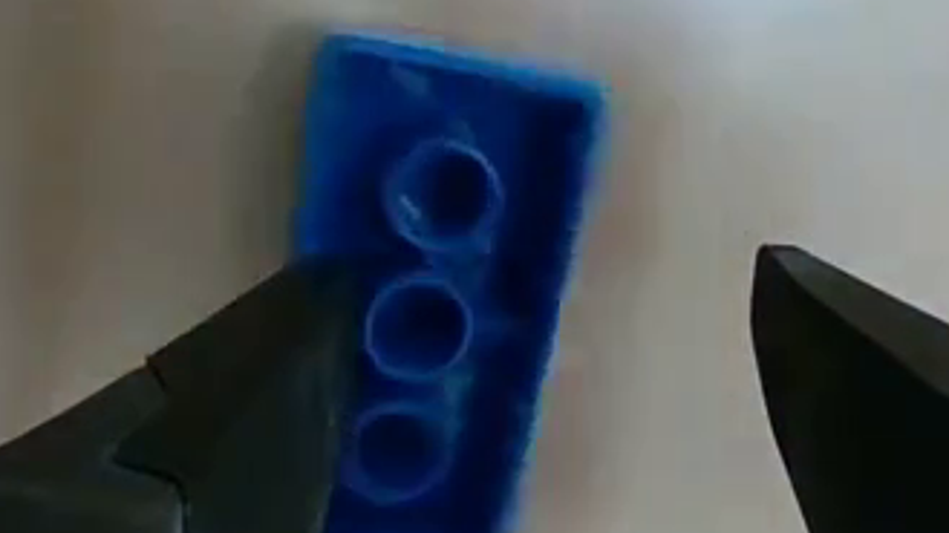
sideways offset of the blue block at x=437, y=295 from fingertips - 0.013 m left.
